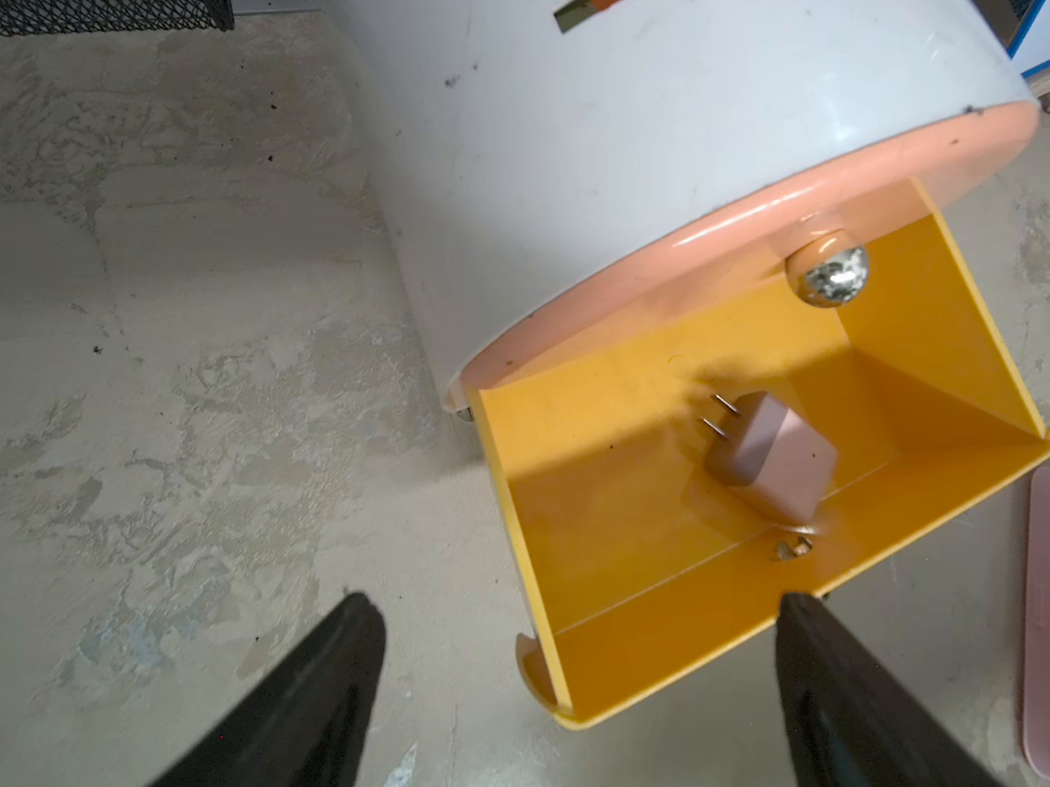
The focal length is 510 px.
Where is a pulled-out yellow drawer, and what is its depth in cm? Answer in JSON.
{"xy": [657, 578], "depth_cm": 23.1}
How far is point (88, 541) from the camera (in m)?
0.26
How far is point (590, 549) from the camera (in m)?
0.23
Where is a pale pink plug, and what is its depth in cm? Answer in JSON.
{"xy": [774, 460], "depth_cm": 23.8}
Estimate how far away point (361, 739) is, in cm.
8.6
